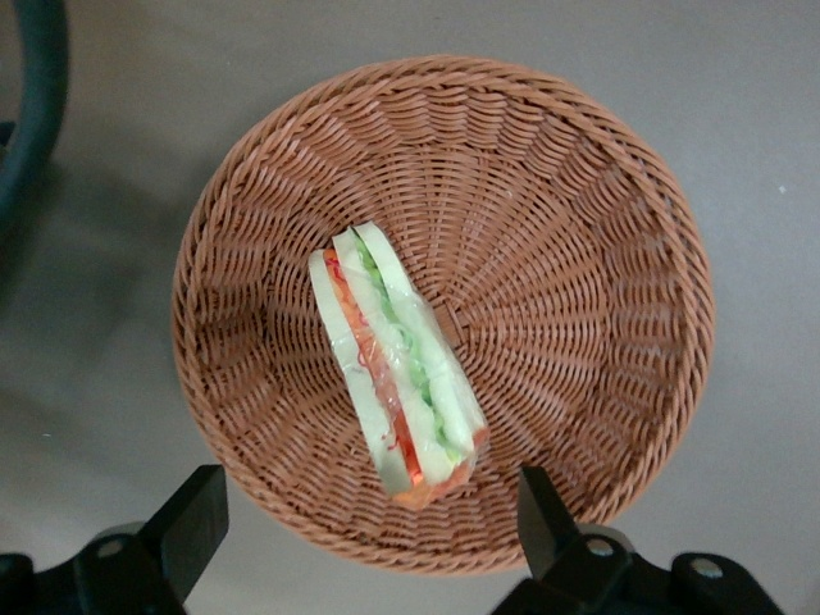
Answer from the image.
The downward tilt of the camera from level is 77 degrees.
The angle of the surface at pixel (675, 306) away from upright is 23 degrees.
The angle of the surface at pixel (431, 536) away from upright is 34 degrees.
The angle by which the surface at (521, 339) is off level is 5 degrees.
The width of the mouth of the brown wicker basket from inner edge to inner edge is 27.2 centimeters.
